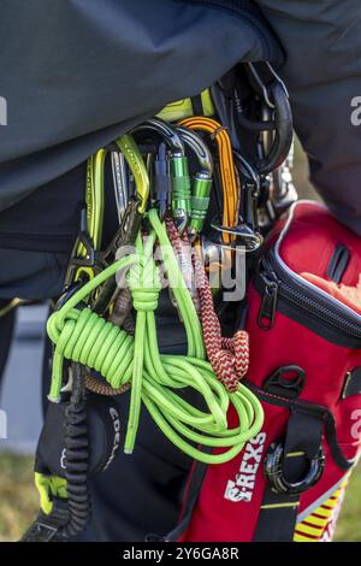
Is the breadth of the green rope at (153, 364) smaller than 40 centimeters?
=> Yes
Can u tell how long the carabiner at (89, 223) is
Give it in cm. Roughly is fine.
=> 11
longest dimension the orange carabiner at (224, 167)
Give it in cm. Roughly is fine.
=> 11
